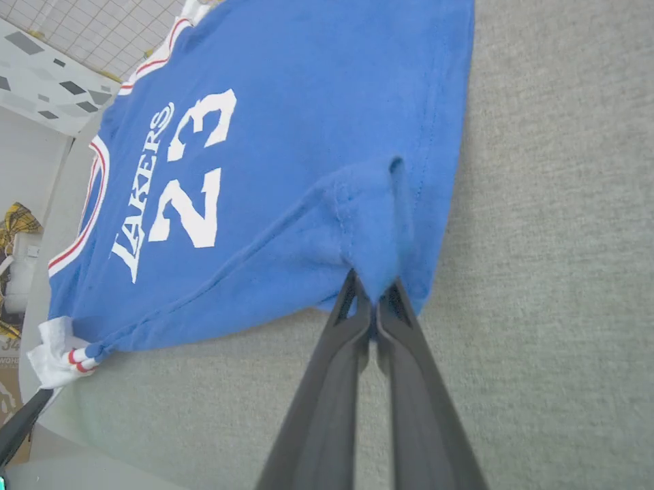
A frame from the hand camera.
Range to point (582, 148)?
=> 11.2 cm
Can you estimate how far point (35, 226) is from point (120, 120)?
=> 132.2 cm
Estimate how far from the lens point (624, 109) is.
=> 10.5 cm
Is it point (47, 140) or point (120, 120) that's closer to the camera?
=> point (120, 120)
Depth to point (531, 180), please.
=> 12.1 cm
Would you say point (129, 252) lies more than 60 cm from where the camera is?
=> nope
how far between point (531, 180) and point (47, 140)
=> 218.8 cm
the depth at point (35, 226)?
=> 138.1 cm
